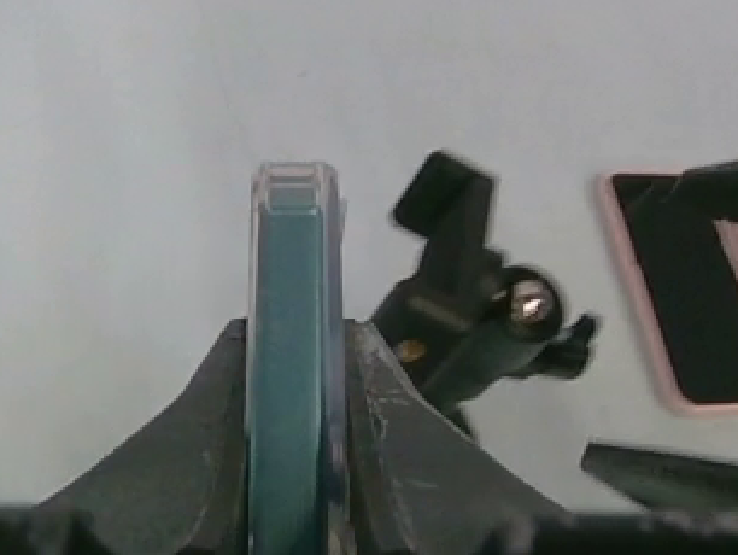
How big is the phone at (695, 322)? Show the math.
Real span ≈ 14.6 cm
Endpoints: (641, 174), (728, 409)
Apparent span = √((728 − 641)² + (409 − 174)²) = 251 px
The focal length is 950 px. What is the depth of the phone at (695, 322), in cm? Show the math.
Depth = focal length × real span / apparent span = 950 × 14.6 / 251 = 55.3 cm
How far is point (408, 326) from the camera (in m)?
0.270
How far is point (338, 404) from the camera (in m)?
0.104
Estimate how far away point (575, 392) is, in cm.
48.6
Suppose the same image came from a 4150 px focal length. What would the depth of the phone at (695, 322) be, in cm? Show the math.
Depth = focal length × real span / apparent span = 4150 × 14.6 / 251 = 241.4 cm
